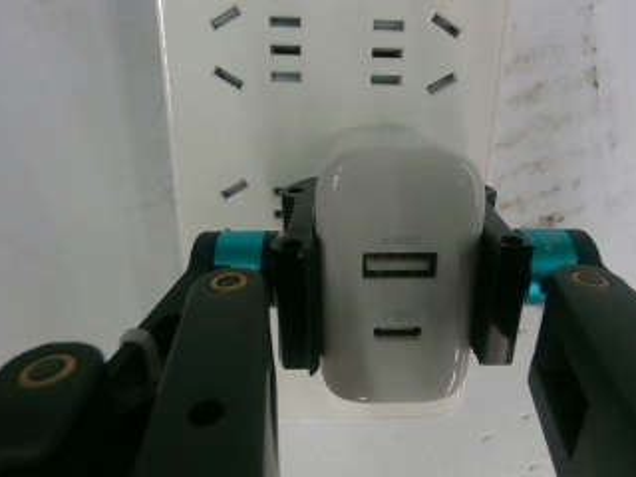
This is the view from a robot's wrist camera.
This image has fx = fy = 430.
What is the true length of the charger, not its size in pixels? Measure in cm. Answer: 4.4cm
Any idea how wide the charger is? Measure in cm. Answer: 2.5cm
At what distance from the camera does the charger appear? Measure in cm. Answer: 6.9cm
